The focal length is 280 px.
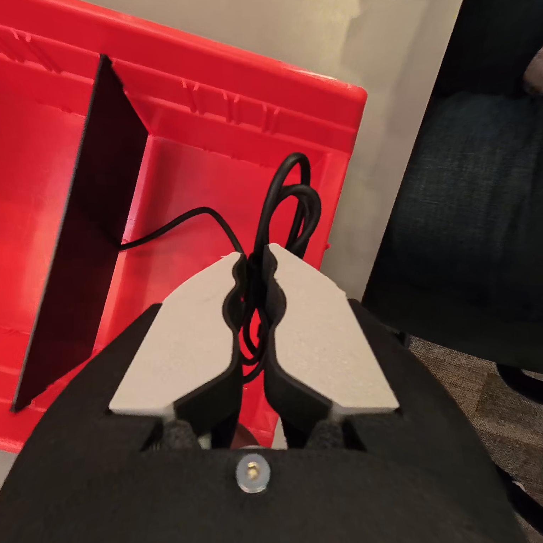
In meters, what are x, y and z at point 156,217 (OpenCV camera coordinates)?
(-0.095, -0.043, 0.227)

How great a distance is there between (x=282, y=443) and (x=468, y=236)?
0.846 ft

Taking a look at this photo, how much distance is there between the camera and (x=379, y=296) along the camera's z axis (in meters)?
0.376

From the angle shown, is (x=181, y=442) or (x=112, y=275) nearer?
(x=181, y=442)

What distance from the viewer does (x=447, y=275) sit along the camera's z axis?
317mm

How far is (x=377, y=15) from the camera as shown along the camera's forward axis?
0.241 meters

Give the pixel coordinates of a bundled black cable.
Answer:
(286,207)

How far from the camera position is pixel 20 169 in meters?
0.215

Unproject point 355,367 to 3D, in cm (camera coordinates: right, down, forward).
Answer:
(2.1, 2.5, 7.3)

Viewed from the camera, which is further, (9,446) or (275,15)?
(275,15)

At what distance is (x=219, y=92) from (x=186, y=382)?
6.04 inches

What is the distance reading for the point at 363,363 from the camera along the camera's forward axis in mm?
74

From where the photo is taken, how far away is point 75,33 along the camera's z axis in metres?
0.138

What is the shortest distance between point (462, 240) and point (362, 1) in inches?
8.81

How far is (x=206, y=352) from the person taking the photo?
7.5 cm

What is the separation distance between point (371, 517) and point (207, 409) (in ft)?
0.127

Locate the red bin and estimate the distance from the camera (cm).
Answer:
(246, 101), 15.8 cm

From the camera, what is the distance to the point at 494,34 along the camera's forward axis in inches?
12.22

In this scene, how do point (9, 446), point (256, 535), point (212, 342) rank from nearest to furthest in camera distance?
point (256, 535), point (212, 342), point (9, 446)
